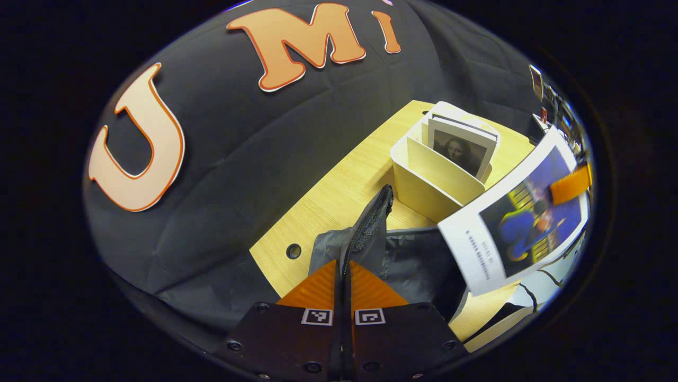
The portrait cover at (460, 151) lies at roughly 0.315 meters from the camera.
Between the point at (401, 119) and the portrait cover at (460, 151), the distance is 0.515 meters.
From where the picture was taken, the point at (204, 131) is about 0.241 meters away.
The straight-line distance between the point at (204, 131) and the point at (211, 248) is 0.375 meters.
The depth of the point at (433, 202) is 0.361 meters.
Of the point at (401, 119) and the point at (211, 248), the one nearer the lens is the point at (211, 248).
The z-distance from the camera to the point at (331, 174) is 0.638 meters.
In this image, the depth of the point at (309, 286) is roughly 0.096 meters.
